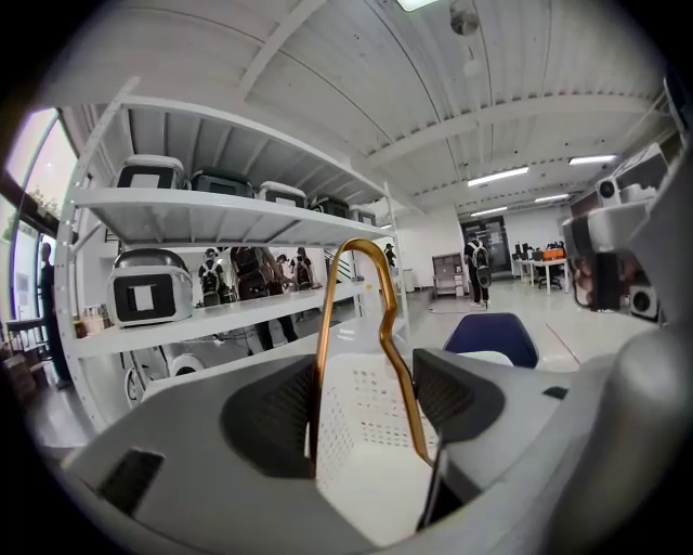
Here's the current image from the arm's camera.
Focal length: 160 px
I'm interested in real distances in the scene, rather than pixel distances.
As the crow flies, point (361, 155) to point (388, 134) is 49 cm.
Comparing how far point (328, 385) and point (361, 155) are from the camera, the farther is point (361, 155).
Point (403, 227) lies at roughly 496 cm from the camera.
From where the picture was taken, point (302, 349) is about 99 cm away.
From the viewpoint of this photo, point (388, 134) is 171 cm away.
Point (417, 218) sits 471 cm from the camera.
